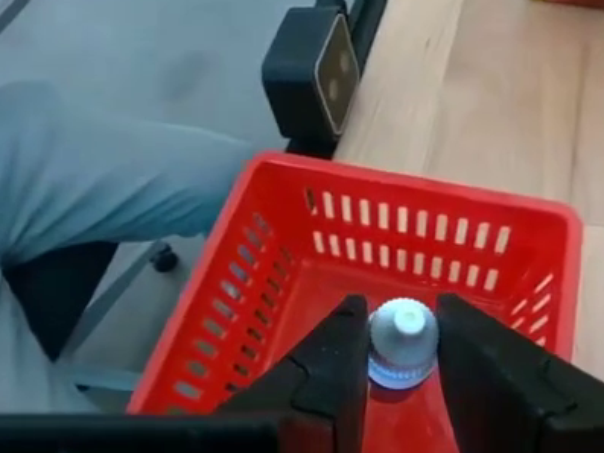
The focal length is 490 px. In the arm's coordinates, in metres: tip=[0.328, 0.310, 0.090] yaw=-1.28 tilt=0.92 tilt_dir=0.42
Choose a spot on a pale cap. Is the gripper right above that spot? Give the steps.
Pale cap: at (399, 338)
Spot straight below the gripper: (401, 313)
Error right in the image: about 0.001 m
Error up in the image: about -0.009 m
Image right, in the arm's axes = (cos(yaw), sin(yaw)) = (cos(-1.28), sin(-1.28)) = (0.287, -0.958)
Image up, in the arm's axes = (-sin(yaw), cos(yaw)) = (0.958, 0.287)
Move = error right * image right + error up * image up = 0.001 * (0.287, -0.958) + (-0.009) * (0.958, 0.287) = (-0.008, -0.004) m
Goal = tip + move = (0.328, 0.310) + (-0.008, -0.004) = (0.320, 0.306) m
Length of the move = sqrt((-0.008)^2 + (-0.004)^2) = 0.009 m
Lined up (within 0.02 m)? 0.009 < 0.02, so yes
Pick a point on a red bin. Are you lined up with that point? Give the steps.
Red bin: at (318, 227)
Spot straight below the gripper: (401, 313)
Error right in the image: about -0.035 m
Error up in the image: about 0.061 m
Image right, in the arm's axes = (cos(yaw), sin(yaw)) = (cos(-1.28), sin(-1.28)) = (0.287, -0.958)
Image up, in the arm's axes = (-sin(yaw), cos(yaw)) = (0.958, 0.287)
Move = error right * image right + error up * image up = -0.035 * (0.287, -0.958) + 0.061 * (0.958, 0.287) = (0.048, 0.051) m
Goal = tip + move = (0.328, 0.310) + (0.048, 0.051) = (0.376, 0.361) m
Length of the move = sqrt(0.048^2 + 0.051^2) = 0.070 m
Lined up (within 0.02 m)? 0.070 >= 0.02, so no
